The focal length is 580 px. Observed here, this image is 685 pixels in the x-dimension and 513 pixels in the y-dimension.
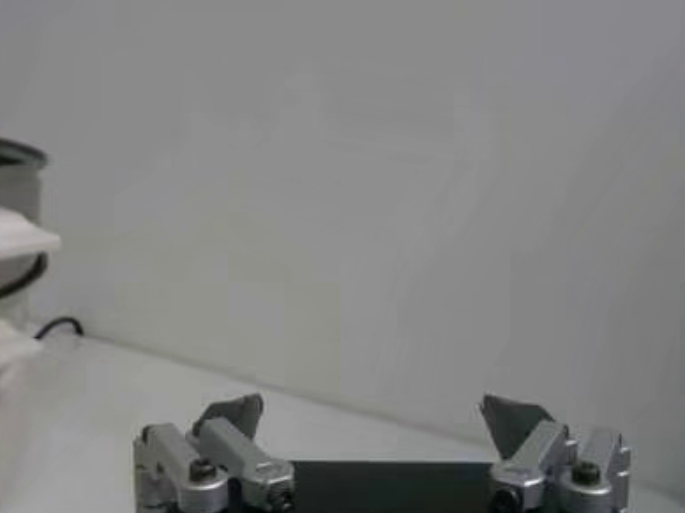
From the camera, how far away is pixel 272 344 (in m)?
0.60

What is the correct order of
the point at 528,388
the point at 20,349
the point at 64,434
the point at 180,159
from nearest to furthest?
the point at 20,349, the point at 64,434, the point at 528,388, the point at 180,159

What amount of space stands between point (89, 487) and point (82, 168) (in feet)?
1.17

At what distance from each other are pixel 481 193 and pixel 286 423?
277 millimetres

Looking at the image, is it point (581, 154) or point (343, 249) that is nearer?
point (581, 154)

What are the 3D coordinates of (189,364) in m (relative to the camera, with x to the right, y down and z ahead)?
(-0.165, 0.117, 0.624)

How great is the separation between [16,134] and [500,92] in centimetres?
51.9

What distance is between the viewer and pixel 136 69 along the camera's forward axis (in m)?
0.60

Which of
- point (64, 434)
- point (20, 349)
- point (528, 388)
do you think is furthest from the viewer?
point (528, 388)

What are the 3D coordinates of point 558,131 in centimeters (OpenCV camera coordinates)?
(18.5, -10.7, 49.4)

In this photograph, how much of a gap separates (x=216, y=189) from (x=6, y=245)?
319 mm

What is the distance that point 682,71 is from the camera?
1.521 feet

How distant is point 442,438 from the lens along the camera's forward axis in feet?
1.83

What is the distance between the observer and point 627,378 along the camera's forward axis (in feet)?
1.69

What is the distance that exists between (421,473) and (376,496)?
0.02 meters

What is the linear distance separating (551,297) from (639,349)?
89mm

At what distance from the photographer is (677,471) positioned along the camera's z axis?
0.52 meters

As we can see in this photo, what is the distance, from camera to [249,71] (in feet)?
1.86

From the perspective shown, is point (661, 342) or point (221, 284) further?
point (221, 284)

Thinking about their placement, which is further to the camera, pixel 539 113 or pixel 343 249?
pixel 343 249

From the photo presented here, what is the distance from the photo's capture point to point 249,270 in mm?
590

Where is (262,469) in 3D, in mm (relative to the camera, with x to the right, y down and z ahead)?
(-21, 55, 147)

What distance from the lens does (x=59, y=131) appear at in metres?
0.63
